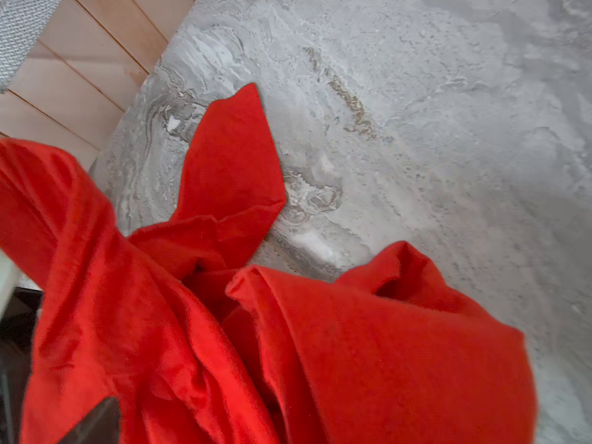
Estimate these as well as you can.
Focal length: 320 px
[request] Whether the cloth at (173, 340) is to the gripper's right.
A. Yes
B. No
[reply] B. No
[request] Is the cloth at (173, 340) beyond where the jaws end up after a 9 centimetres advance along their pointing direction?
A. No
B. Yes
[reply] A. No
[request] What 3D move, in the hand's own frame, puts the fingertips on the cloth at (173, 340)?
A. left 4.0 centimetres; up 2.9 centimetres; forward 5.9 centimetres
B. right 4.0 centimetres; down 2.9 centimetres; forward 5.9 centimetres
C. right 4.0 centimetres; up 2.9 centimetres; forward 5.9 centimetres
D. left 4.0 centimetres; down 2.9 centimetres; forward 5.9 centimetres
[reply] D. left 4.0 centimetres; down 2.9 centimetres; forward 5.9 centimetres
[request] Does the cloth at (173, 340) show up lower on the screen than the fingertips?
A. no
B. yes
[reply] A. no
